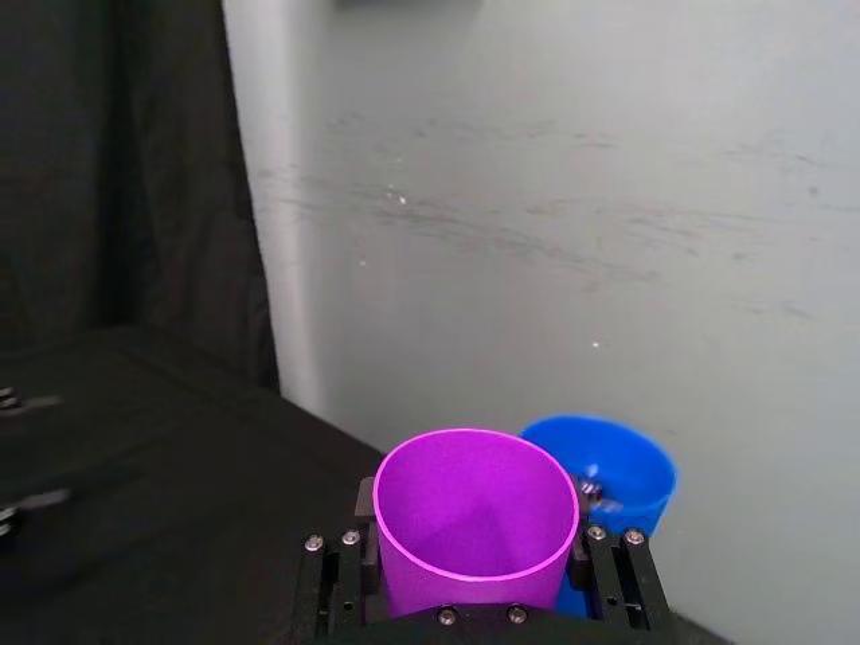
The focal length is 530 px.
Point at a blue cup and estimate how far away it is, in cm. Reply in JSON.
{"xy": [612, 473], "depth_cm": 23.7}
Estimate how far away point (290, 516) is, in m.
0.425
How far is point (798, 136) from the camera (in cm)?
47.1
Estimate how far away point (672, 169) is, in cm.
54.3
